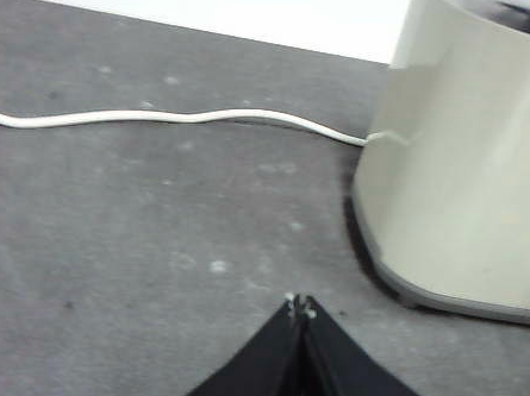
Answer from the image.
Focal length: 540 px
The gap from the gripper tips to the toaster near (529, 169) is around 17.2 cm.
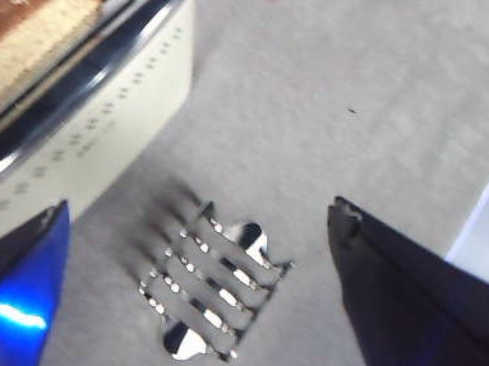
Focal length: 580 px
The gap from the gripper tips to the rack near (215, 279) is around 33.9 cm.
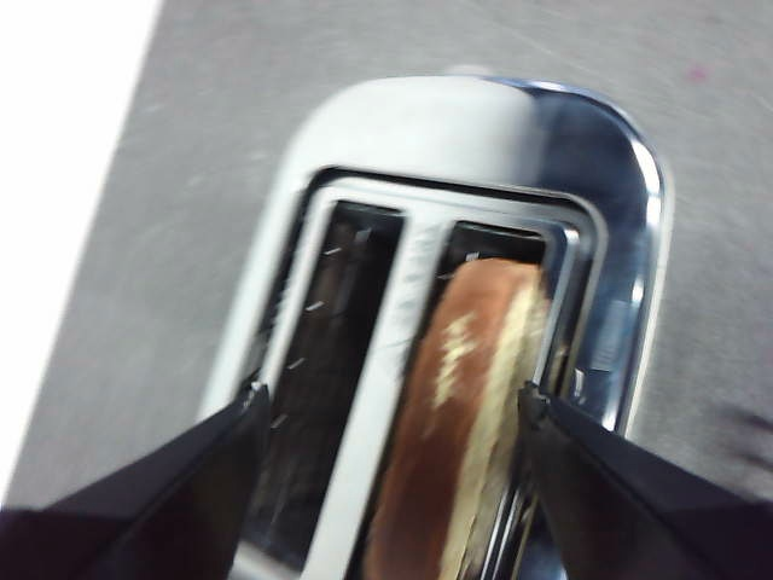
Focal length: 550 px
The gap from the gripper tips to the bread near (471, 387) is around 3.2 cm.
